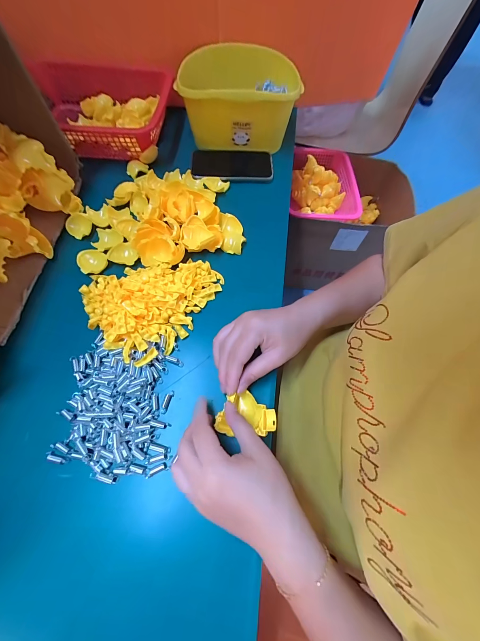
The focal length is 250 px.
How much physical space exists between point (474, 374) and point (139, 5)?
110.6 cm

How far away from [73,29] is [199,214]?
0.638 m

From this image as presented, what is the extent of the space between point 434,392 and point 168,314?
28.9 centimetres

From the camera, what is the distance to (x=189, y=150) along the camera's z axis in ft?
1.886

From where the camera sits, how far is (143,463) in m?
0.272

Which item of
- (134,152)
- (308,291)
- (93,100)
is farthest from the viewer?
(308,291)

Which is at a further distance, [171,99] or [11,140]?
[171,99]

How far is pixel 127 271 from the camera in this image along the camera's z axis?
37.1 cm

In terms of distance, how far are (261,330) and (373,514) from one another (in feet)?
0.576

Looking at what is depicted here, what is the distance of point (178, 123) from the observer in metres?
0.553

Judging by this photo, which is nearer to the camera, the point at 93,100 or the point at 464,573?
the point at 464,573

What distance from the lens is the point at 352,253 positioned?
0.954 m

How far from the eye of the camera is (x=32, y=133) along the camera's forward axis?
383 millimetres

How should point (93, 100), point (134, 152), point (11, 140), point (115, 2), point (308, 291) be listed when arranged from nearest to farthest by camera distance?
1. point (11, 140)
2. point (134, 152)
3. point (93, 100)
4. point (115, 2)
5. point (308, 291)

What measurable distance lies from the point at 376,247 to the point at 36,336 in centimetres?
101.1

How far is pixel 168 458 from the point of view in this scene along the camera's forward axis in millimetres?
282

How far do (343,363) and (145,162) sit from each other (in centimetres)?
47.8

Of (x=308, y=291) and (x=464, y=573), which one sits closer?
(x=464, y=573)

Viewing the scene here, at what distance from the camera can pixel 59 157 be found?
0.405 metres

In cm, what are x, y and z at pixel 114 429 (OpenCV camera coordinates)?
(-13.6, 11.9, 27.2)

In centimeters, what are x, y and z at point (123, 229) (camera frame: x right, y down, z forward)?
(-18.0, -14.0, 38.6)

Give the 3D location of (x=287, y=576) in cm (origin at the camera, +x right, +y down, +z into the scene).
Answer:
(3.9, 21.0, 20.6)

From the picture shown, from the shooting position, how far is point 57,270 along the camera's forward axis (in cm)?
37.7
